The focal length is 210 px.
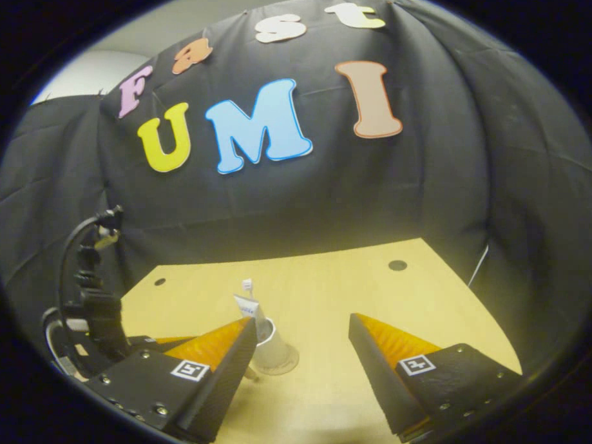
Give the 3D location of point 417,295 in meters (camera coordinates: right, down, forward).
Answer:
(0.259, 0.175, 0.361)

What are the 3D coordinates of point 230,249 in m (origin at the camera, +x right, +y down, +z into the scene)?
(-0.265, 0.123, 0.809)

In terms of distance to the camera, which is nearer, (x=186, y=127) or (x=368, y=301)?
(x=368, y=301)

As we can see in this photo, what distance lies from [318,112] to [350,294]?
22.34 inches

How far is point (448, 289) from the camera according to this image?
34.2 centimetres

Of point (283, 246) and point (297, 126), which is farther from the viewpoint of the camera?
point (283, 246)

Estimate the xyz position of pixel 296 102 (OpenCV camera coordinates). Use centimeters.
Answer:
(0.0, -41.5, 53.9)

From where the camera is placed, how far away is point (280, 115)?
1.862 ft

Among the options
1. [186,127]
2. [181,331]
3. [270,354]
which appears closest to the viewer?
[270,354]

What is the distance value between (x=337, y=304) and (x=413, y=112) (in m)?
0.63

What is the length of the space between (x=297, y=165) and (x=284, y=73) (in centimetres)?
37.8

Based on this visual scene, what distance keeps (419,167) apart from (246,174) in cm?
56.0

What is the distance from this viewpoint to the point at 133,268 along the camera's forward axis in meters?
0.94

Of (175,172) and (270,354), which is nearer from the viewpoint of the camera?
(270,354)

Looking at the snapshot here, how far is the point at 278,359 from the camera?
0.859 feet

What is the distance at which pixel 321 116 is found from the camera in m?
0.54

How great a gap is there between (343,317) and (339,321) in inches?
0.58

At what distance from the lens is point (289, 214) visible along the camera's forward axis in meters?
0.69

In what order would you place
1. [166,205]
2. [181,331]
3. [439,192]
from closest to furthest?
1. [181,331]
2. [439,192]
3. [166,205]

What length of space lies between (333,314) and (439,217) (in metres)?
0.48

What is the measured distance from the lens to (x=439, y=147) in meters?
0.47

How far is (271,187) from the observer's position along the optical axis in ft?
2.19

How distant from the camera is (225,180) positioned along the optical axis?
71.4 centimetres
